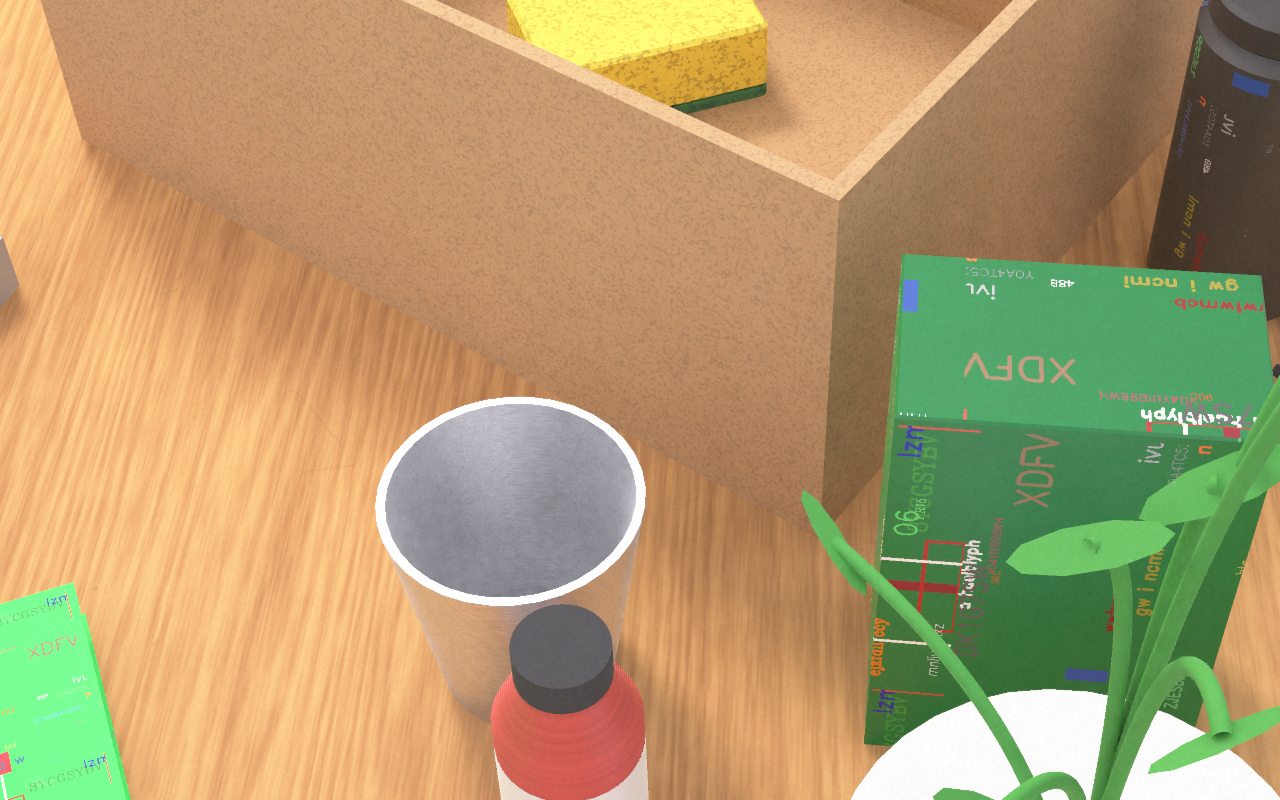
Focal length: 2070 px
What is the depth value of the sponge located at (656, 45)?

35.7 inches.

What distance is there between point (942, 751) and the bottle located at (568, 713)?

4.3 inches.

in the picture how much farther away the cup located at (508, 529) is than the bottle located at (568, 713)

5.4 inches.

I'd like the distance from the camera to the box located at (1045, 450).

23.3 inches.

